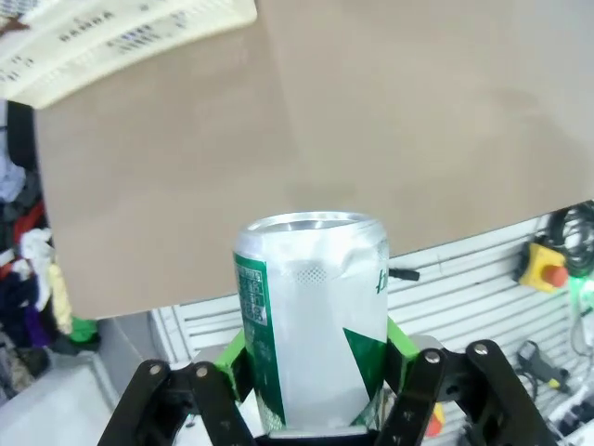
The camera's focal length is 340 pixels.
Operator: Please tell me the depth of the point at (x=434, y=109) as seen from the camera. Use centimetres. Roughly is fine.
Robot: About 40 cm
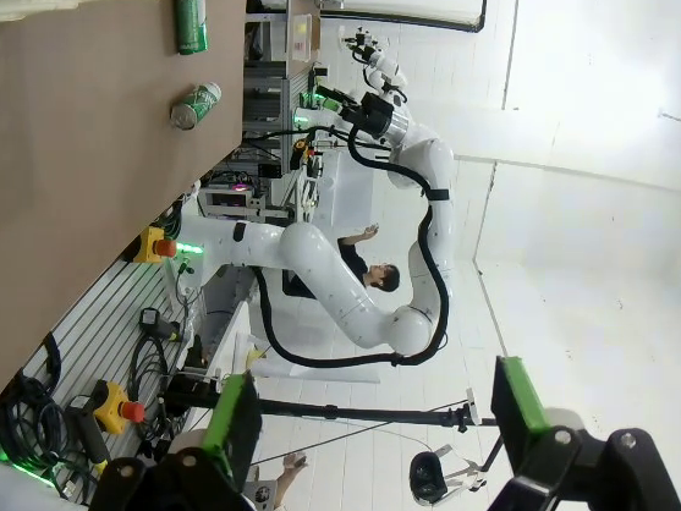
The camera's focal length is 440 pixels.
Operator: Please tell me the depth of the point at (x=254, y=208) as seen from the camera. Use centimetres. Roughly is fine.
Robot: About 317 cm
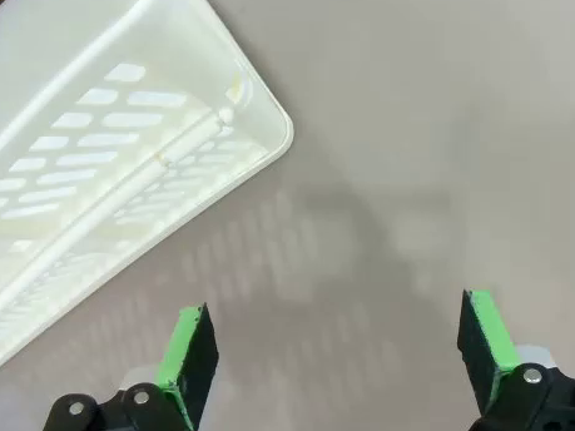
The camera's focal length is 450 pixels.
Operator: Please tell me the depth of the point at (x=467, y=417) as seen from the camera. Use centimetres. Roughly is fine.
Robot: About 22 cm
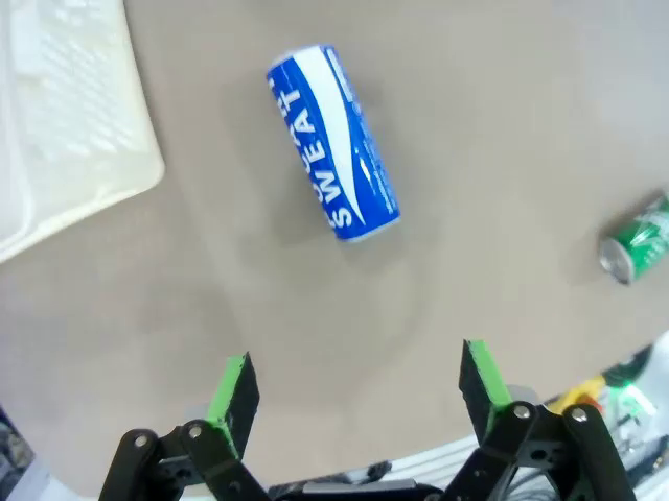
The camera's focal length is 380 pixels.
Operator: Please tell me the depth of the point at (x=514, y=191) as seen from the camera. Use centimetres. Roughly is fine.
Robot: About 30 cm
